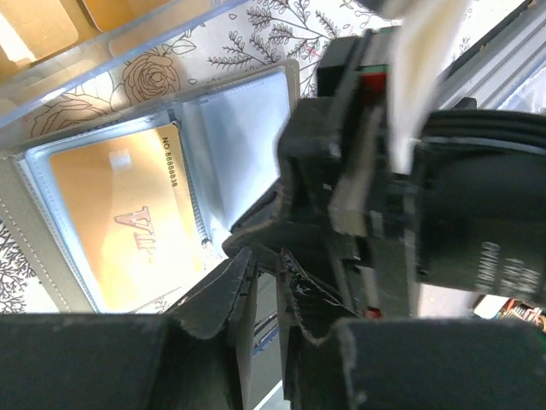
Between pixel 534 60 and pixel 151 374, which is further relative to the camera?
pixel 534 60

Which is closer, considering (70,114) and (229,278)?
(229,278)

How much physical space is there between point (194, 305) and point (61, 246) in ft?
0.33

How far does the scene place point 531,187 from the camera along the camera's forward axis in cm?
9.2

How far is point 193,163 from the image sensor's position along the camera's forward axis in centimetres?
18.7

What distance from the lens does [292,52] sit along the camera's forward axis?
210mm

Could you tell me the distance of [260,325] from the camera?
0.919 ft

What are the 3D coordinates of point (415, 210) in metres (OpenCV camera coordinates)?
(0.034, 0.001, 0.087)

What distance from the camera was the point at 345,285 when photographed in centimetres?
13.0

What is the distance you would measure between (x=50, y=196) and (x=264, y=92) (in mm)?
117

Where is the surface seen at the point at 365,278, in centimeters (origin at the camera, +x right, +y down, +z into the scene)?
(3.1, 2.5, 12.4)

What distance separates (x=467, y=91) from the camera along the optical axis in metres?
0.36

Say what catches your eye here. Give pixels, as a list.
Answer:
- clear tray [78, 73]

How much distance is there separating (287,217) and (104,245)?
94mm

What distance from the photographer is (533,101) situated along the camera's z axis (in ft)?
1.56

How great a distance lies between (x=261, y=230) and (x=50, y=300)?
0.11 meters

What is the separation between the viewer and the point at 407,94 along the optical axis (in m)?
0.09

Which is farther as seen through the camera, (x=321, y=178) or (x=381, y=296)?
(x=381, y=296)
